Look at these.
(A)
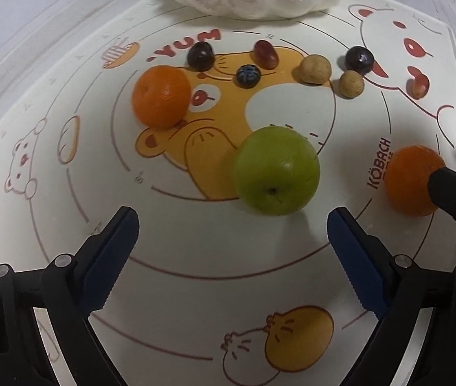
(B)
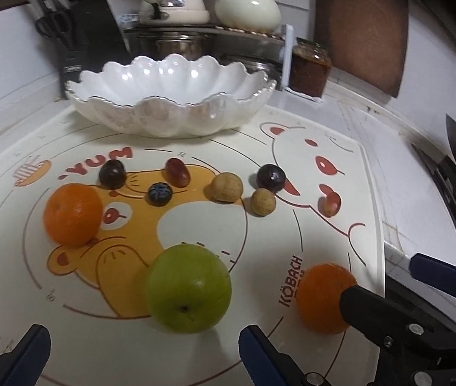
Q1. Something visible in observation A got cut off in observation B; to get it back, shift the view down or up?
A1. down

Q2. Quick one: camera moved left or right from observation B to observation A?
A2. left

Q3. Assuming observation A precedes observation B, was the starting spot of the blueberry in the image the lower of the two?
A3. no

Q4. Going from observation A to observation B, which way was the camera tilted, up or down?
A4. up

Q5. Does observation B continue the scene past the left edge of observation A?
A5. no

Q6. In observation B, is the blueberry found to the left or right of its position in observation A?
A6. left

